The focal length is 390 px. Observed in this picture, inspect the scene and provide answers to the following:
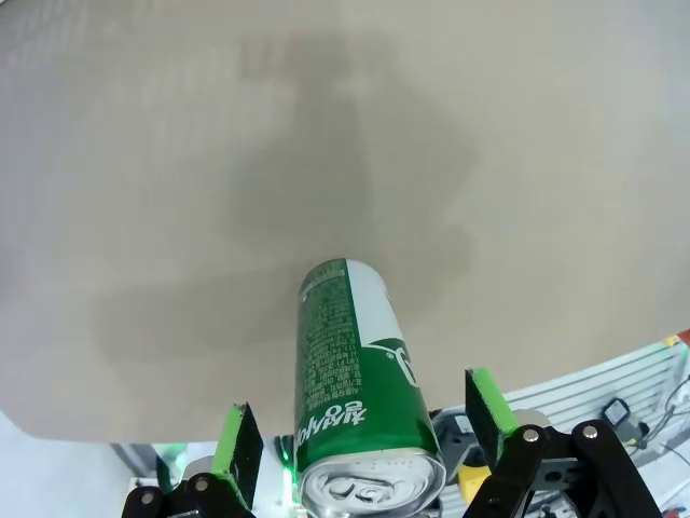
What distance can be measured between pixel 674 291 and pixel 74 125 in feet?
1.597

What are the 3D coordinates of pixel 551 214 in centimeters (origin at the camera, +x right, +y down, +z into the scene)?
(13.5, -3.4, 22.3)

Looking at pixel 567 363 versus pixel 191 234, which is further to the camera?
pixel 567 363

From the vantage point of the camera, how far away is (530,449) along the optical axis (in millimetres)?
90

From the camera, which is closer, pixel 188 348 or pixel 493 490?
pixel 493 490

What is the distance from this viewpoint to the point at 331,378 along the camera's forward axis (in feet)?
0.432

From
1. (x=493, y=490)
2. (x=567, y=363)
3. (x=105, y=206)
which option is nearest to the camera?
(x=493, y=490)

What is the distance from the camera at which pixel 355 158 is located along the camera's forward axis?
194 mm

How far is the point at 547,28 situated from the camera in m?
0.171

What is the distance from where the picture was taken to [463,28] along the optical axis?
0.170 metres

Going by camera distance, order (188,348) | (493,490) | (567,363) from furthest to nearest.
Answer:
(567,363)
(188,348)
(493,490)

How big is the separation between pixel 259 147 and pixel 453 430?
44.0 cm

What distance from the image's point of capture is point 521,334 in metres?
0.264

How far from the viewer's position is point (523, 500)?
7.6 centimetres

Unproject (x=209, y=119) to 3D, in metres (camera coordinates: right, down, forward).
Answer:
(-0.064, -0.072, 0.175)

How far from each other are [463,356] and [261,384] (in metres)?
0.141

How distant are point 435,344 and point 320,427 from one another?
158 millimetres

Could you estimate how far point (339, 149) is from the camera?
0.191 metres

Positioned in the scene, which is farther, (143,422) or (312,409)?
(143,422)

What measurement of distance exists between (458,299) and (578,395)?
41.9 cm

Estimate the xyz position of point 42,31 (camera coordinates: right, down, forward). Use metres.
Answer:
(-0.159, -0.126, 0.136)

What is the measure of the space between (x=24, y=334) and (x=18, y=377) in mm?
52

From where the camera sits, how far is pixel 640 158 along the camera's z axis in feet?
0.699
